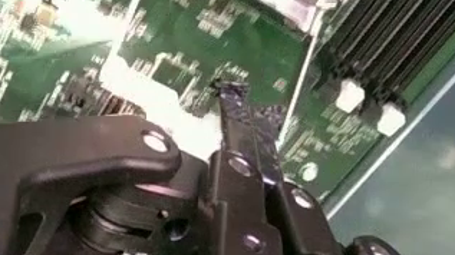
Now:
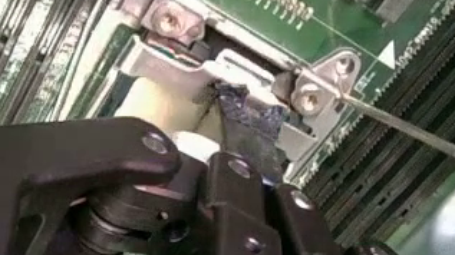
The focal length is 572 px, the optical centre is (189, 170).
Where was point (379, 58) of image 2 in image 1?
out of view
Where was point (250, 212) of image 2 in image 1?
on the gripper
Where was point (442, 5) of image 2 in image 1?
out of view
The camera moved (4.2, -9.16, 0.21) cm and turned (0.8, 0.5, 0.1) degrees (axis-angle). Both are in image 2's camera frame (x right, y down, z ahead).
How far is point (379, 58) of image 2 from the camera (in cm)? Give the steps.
Match in image 1: out of view, so can't triangulate
Depth ≈ 16.2 cm
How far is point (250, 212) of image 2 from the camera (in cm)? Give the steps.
Match in image 1: it moves with the camera, so can't triangulate
Depth ≈ 10.6 cm
